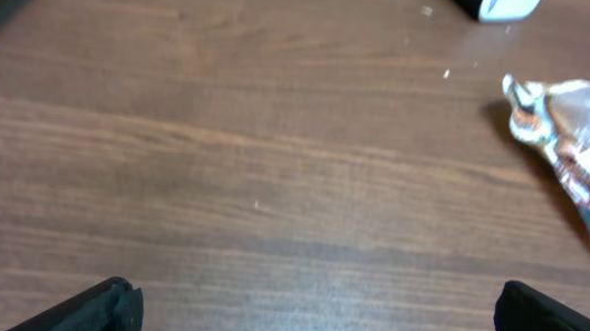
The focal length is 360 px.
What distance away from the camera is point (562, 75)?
35.0cm

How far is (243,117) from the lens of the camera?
0.780 feet

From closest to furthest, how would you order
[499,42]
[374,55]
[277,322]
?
[277,322]
[374,55]
[499,42]

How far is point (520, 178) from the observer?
24.7cm

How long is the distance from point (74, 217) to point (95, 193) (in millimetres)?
16

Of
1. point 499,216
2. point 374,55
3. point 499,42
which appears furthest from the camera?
point 499,42

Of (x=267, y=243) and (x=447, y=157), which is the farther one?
(x=447, y=157)

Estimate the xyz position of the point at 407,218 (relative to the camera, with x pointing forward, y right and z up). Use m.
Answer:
(0.210, 0.066, -0.032)

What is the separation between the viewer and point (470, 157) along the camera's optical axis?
0.251 metres

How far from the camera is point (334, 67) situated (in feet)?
0.949

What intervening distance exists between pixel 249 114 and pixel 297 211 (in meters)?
0.078

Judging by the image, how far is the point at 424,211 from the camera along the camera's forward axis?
216 millimetres

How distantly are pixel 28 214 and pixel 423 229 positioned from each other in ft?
0.670

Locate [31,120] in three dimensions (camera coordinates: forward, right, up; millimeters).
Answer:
(208, -147, 25)

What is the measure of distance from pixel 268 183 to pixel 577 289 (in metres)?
0.189

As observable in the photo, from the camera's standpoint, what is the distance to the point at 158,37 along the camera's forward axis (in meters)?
0.274

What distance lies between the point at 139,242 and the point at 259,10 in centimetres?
23.1

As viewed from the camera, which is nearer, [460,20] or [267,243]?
[267,243]

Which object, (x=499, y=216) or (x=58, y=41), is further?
(x=58, y=41)

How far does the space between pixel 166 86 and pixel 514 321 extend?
0.754 feet

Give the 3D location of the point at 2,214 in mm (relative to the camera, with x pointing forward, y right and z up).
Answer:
(174, -136, -23)

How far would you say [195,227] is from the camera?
18.5 cm

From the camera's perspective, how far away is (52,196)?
0.600ft
